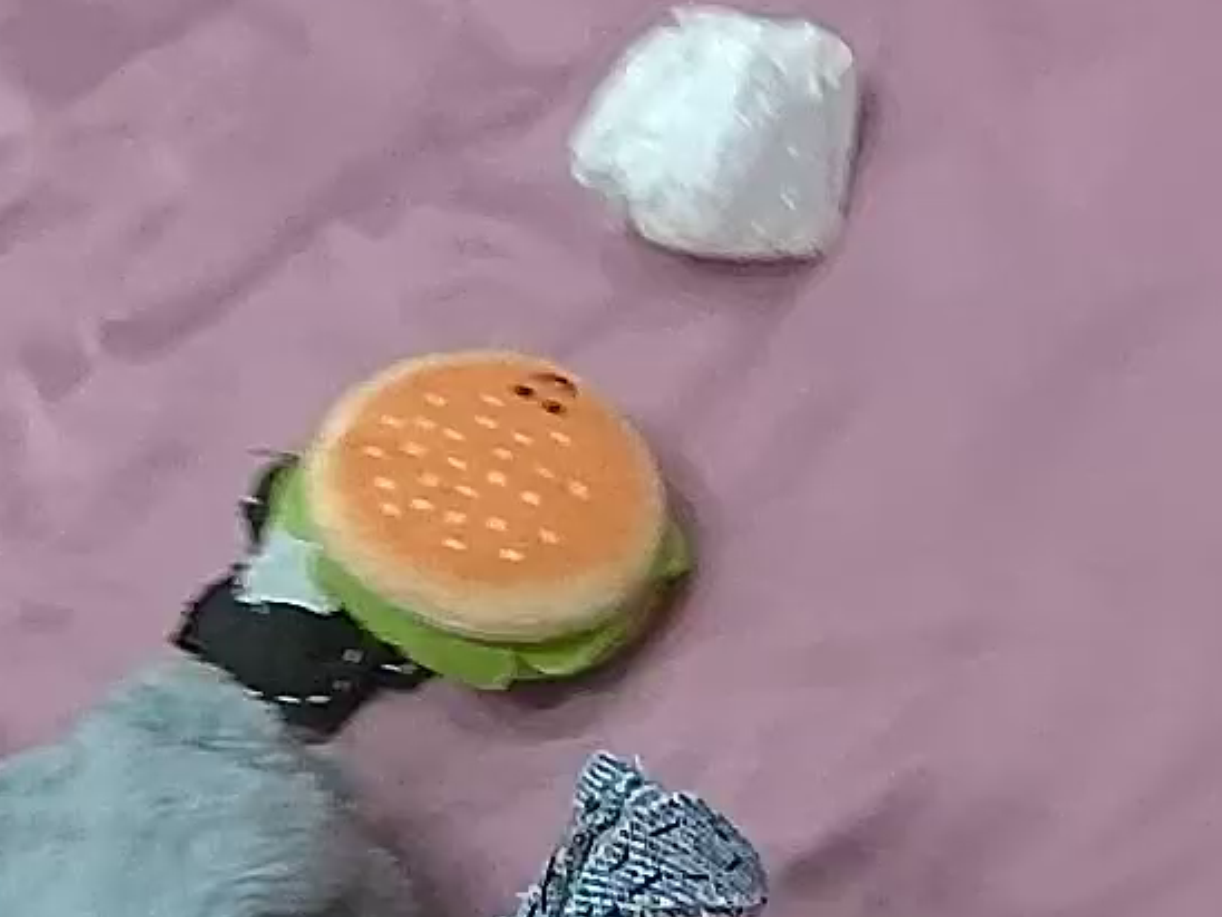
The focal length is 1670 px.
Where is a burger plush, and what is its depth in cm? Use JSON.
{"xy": [487, 514], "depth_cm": 24.6}
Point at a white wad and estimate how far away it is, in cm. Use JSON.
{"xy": [721, 134], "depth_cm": 25.9}
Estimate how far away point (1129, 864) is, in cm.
19.9
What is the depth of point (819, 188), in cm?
26.5
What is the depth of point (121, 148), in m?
0.41
